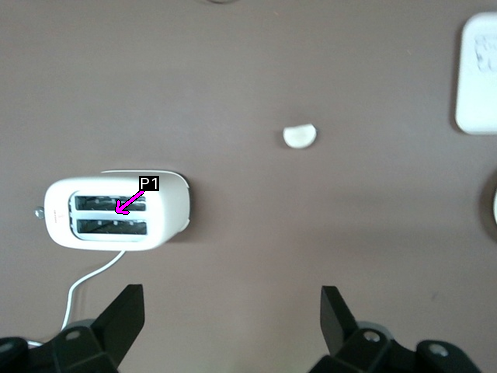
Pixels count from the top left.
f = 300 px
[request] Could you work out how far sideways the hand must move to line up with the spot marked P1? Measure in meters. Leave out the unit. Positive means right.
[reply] -0.234
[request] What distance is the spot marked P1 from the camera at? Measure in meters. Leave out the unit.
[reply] 0.548
